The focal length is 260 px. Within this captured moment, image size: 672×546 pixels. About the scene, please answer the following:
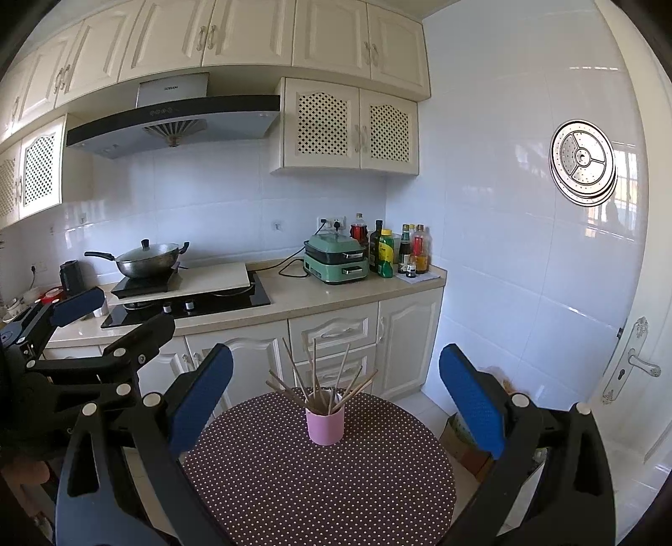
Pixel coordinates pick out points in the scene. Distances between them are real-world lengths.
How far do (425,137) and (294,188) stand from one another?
0.780 m

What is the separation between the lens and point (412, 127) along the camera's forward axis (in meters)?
1.212

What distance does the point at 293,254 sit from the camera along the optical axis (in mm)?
1471

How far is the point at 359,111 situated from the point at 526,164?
0.797 meters

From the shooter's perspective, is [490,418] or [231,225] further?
[231,225]

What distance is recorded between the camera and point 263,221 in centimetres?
135.4

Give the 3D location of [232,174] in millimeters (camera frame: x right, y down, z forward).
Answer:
(-536, -524, 1211)

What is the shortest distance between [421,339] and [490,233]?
665mm

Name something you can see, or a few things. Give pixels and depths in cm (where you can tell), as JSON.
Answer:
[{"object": "chopsticks", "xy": [315, 378]}, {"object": "table", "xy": [318, 483], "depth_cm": 37.5}, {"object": "door handle", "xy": [639, 361]}, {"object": "green cooker", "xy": [336, 258], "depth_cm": 112.3}, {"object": "lidded wok", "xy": [146, 258], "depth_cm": 83.0}, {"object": "kitchen counter", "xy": [294, 297], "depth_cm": 104.1}]

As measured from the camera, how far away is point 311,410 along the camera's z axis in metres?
0.458

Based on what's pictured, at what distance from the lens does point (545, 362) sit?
0.721 meters

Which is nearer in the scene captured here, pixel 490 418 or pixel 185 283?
pixel 490 418

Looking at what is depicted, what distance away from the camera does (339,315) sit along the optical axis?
103.8 cm

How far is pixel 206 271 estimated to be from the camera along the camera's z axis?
112.4 centimetres

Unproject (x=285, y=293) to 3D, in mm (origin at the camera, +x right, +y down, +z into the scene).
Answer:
(-208, 80, 1082)

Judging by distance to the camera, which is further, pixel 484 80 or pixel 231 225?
pixel 231 225

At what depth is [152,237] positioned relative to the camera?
3.646ft

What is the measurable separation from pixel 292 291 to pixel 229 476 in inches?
31.84
